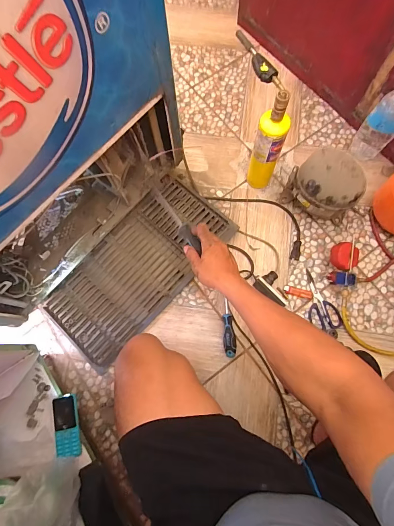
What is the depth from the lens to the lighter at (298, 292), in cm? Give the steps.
Edges: (283, 289), (312, 296)
Physical span parallel to the image plane ≈ 8.5 cm
Span in pixels = √((312 - 283)² + (296 - 289)²) = 30 px
Focal length ≈ 300 px
Distance from the camera = focal length × physical span / span in pixels = 300 × 8.5 / 30 = 85.0 cm
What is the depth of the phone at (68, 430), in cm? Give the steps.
Edges: (64, 394), (69, 457)
Physical span parallel to the image plane ≈ 13.8 cm
Span in pixels = √((69 - 64)² + (457 - 394)²) = 63 px
Distance from the camera = focal length × physical span / span in pixels = 300 × 13.8 / 63 = 65.7 cm
